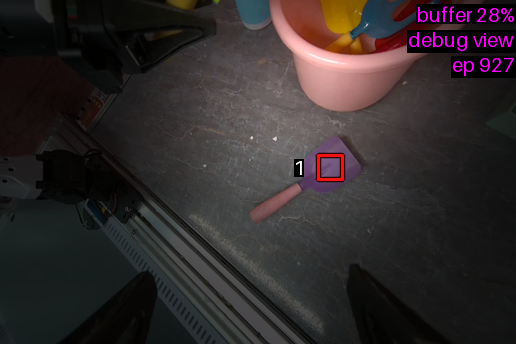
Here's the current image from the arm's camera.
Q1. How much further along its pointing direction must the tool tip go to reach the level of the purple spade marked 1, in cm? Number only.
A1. 25.9

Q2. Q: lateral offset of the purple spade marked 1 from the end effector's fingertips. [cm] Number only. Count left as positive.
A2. -13.8

